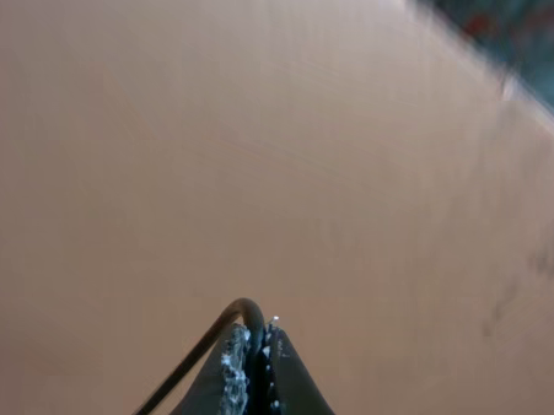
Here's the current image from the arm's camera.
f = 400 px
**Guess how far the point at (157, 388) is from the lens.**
roughly 334 mm

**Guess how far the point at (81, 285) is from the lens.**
roughly 276 mm

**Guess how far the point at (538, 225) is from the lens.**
roughly 465 mm

